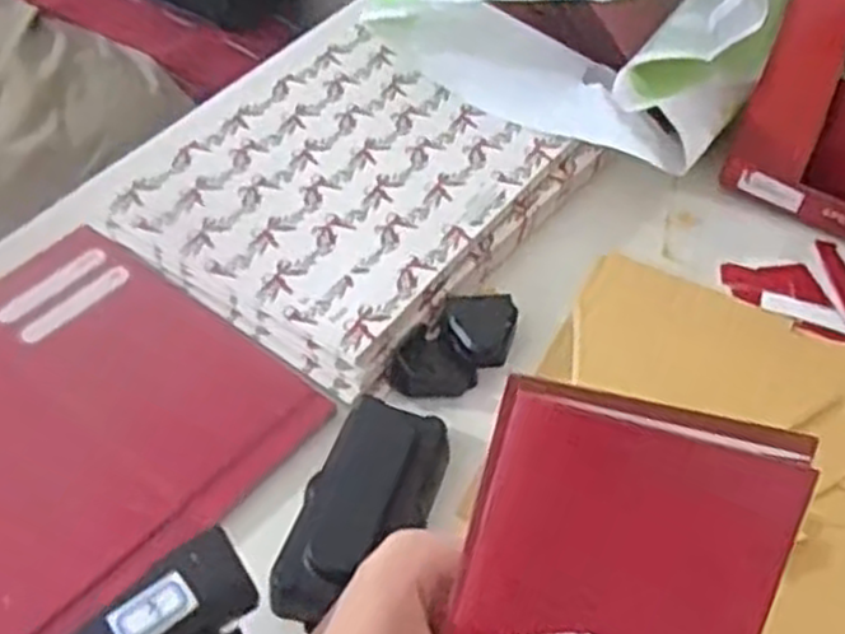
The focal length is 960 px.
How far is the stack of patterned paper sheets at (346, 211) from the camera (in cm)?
55.3
